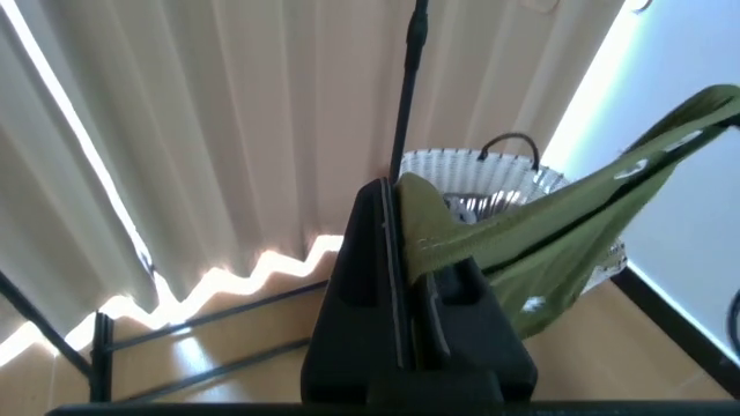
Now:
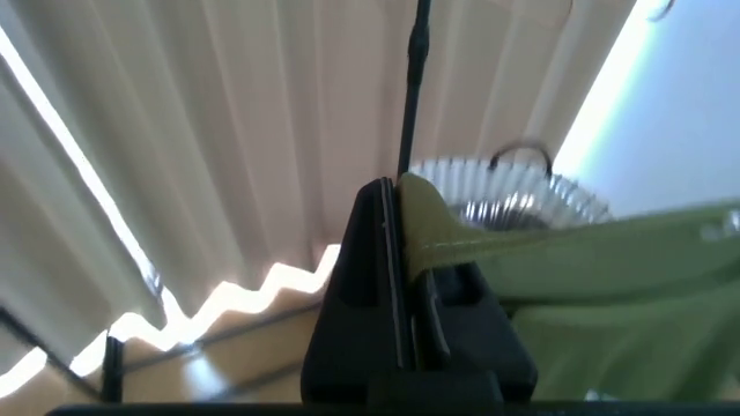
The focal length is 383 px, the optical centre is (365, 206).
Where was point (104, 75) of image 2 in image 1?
[107, 51]
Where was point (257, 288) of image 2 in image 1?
[248, 274]
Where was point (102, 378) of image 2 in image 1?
[92, 353]
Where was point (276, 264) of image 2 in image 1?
[269, 250]
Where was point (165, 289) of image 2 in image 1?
[157, 272]
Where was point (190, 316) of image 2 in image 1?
[180, 299]
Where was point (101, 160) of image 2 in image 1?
[101, 135]
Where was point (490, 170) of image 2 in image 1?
[480, 160]
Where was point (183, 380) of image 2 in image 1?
[172, 358]
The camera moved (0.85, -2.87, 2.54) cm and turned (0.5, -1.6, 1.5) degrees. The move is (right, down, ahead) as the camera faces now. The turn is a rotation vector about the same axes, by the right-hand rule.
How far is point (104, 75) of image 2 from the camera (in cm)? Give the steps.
In image 1: (107, 51)
Lens distortion: small
Corrected for the turn = (107, 51) rotated by (-0.5, 1.6, -1.5) degrees = (119, 64)
Disparity in x = 119 − 104 = 15 px
Pixels from centre = 119 − 365 = -246 px
Depth = (focal length × move right − pixels from centre × move ahead) / disparity = (383 × 0.85 − (-246) × 2.54) / 15 = (325.55 − (-624.84)) / 15 = 950.39 / 15 = 63.4 cm
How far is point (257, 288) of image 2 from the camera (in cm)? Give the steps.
In image 1: (248, 274)
Lens distortion: small
Corrected for the turn = (248, 274) rotated by (-0.5, 1.6, -1.5) degrees = (261, 280)
Disparity in y = 280 − 288 = -8 px, too small to triangulate
Estimated depth ≈ 114.3 cm
